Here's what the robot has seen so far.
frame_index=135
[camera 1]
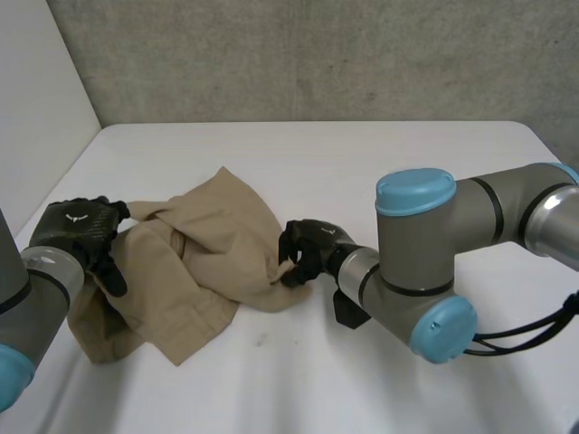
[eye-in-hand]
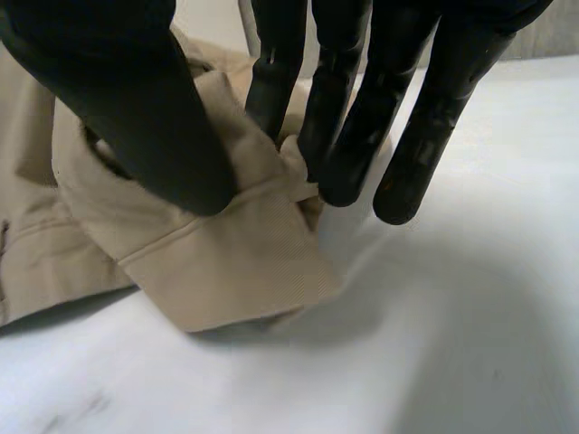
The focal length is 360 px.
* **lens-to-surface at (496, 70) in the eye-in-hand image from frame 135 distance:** 20.6 inches.
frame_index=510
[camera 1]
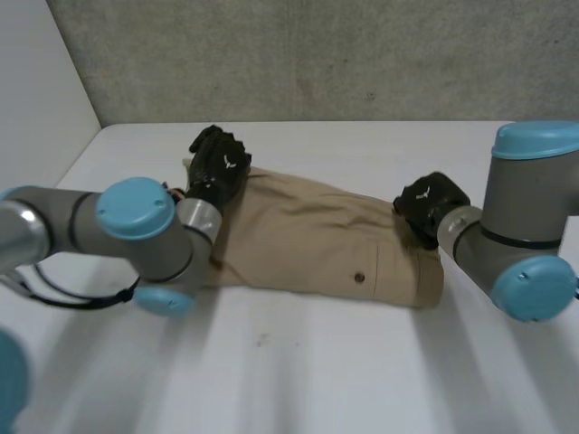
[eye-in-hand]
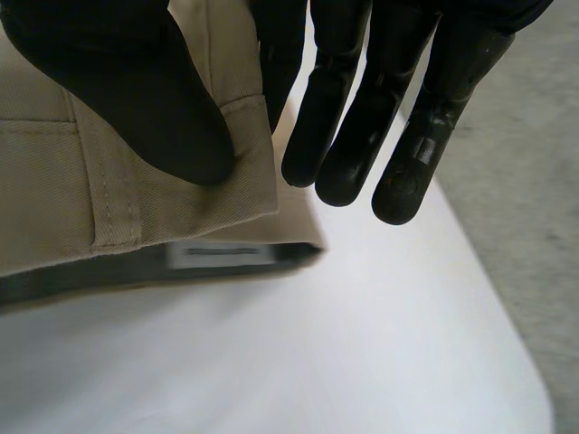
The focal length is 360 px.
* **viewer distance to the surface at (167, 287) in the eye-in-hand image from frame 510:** 7.4 inches.
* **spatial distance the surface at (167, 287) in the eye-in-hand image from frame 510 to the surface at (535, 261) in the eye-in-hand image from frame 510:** 21.9 inches.
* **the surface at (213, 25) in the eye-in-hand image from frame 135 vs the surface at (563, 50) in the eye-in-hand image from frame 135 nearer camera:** The surface at (563, 50) in the eye-in-hand image from frame 135.
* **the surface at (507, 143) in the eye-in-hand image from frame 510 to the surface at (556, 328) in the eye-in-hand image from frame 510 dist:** 11.4 inches.
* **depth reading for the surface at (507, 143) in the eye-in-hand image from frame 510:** 20.5 inches.
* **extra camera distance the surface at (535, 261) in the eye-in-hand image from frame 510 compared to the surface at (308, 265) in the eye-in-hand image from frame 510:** 10.3 inches.
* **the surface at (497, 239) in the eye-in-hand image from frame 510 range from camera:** 21.8 inches.
